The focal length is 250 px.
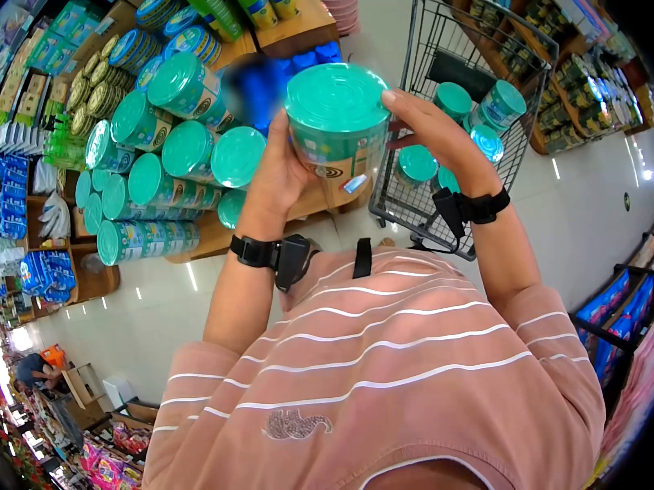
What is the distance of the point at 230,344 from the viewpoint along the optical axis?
304mm

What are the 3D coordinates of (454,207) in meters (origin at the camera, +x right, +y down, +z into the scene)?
(0.176, -0.050, 0.311)

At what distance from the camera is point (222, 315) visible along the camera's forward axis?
1.005 ft

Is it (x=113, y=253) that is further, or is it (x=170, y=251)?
(x=170, y=251)

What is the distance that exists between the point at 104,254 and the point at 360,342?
2.468ft

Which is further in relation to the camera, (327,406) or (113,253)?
(113,253)

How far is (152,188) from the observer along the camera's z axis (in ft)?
1.62

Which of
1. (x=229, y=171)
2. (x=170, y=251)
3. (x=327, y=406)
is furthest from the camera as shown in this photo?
(x=170, y=251)

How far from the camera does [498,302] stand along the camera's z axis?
12.11 inches

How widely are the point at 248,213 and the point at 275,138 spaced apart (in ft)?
0.33

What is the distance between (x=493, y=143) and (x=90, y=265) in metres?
2.72

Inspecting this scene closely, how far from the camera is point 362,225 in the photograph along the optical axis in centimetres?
131.0

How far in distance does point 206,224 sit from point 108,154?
0.54m

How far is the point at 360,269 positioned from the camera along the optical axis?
358mm

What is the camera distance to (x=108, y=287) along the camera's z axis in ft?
4.94

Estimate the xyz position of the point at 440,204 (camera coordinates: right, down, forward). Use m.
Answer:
(0.158, -0.054, 0.319)

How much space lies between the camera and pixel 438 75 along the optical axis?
27.56 inches

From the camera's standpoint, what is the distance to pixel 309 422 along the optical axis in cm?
14.4

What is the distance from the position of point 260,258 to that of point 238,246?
0.03 meters

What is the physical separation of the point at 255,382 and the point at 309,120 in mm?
267

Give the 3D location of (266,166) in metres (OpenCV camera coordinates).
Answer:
(-0.071, -0.095, 0.286)

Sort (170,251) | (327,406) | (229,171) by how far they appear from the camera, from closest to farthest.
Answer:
1. (327,406)
2. (229,171)
3. (170,251)
